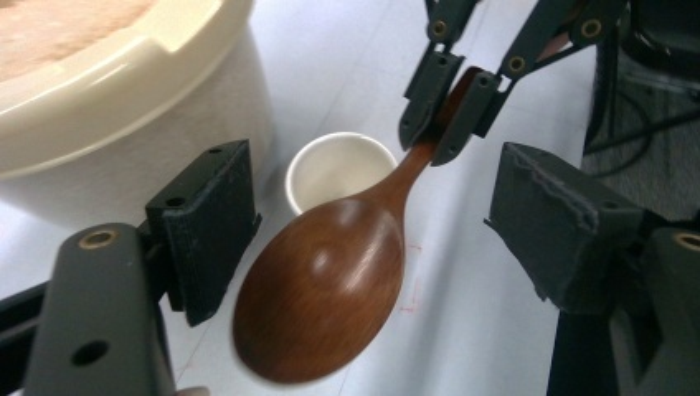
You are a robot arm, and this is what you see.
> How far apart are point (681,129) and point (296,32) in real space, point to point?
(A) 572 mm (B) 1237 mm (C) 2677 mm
(B) 1237 mm
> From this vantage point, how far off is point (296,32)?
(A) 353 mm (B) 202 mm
(A) 353 mm
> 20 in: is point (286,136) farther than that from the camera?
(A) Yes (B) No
(B) No
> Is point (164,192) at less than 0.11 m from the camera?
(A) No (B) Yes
(B) Yes
